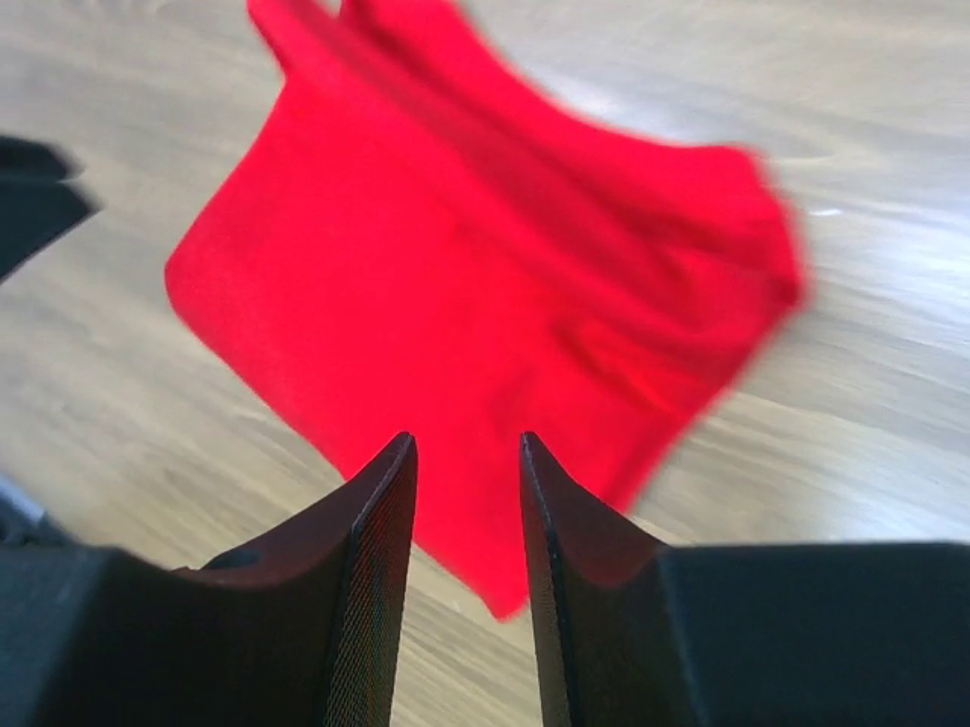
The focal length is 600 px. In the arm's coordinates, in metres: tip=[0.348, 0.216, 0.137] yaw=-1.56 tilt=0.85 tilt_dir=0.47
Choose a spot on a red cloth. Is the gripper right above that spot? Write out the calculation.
Red cloth: pixel (463, 265)
Going straight down, the gripper lands at: (586, 385)
Gap right in the image ~ -0.056 m
Gap up in the image ~ 0.049 m
Image right, in the arm's axes = (cos(yaw), sin(yaw)) = (cos(-1.56), sin(-1.56)) = (0.011, -1.000)
Image up, in the arm's axes = (-sin(yaw), cos(yaw)) = (1.000, 0.011)
Move = gap right * image right + gap up * image up = -0.056 * (0.011, -1.000) + 0.049 * (1.000, 0.011) = (0.048, 0.057) m
Target = tip + move = (0.348, 0.216) + (0.048, 0.057) = (0.396, 0.273) m
Length of the move = sqrt(0.048**2 + 0.057**2) = 0.075 m
Lined up (within 0.02 m)? 0.075 >= 0.02, so no
